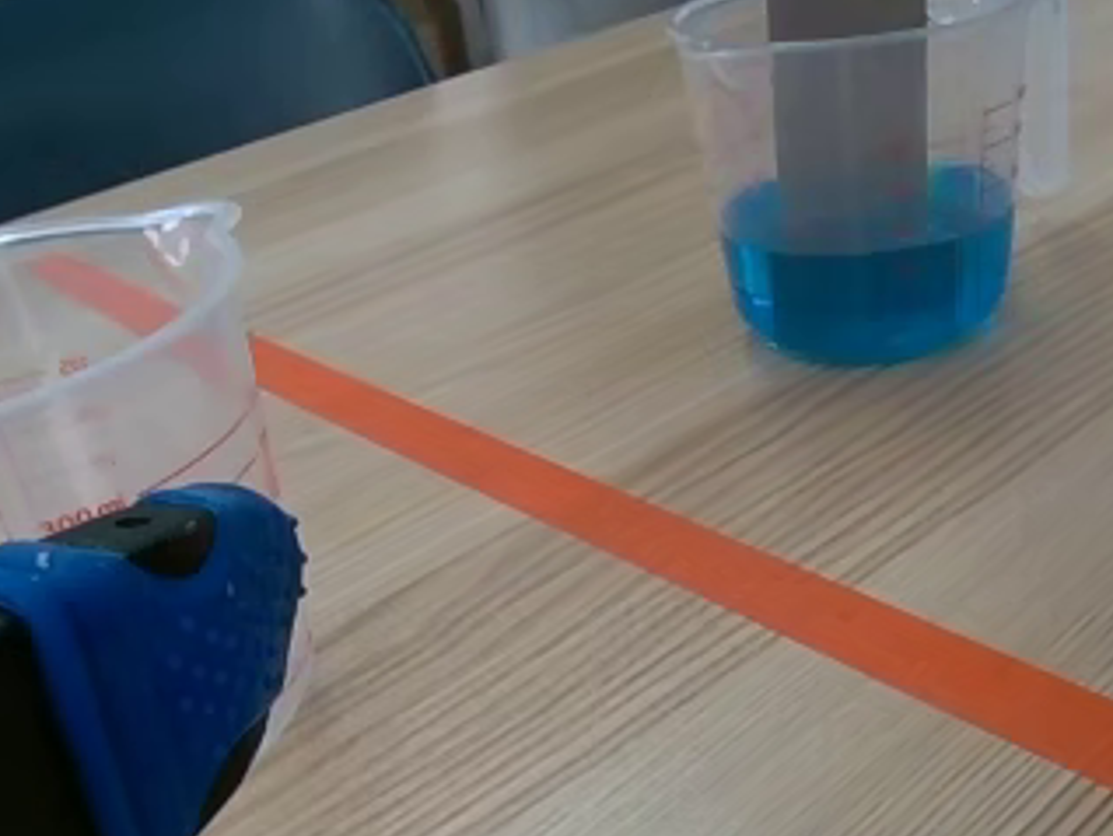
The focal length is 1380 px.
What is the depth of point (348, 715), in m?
0.263
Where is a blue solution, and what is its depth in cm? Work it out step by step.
Pixel: (887, 299)
Edge pixels: (733, 282), (1008, 254)
Span in the image = √((1008 - 733)² + (282 - 254)²) = 276 px
True span ≈ 7.2 cm
Distance = focal length × true span / span in the image = 1380 × 7.2 / 276 = 36.0 cm
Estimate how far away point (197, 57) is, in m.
0.687
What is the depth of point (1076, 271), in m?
0.408
